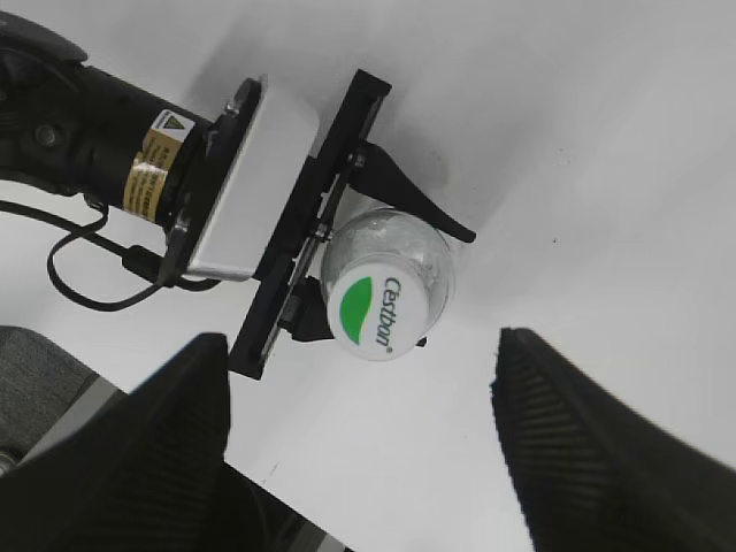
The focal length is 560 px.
**I need to line up with the white cap. How far sideways? (in metres) Answer in a sentence.**
The off-center distance of the white cap from the gripper centerline is 0.004 meters to the right.

**How far is it, along the gripper's heading, from the fingertips to the white cap? (in metres) Answer in a sentence.**
The white cap lies ahead of the gripper tips, along the gripper axis, by 0.049 meters.

**How far left or right of the fingertips is the bottle? (in metres) Answer in a sentence.**
Seen from the wrist camera, the bottle is offset from the fingertips by 0.008 meters to the right.

